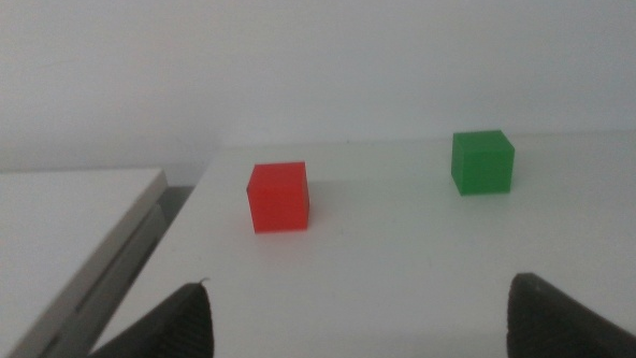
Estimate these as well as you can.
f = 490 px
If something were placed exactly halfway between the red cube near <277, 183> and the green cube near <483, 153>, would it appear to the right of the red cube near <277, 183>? yes
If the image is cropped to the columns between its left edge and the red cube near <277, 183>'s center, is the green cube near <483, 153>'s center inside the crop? no
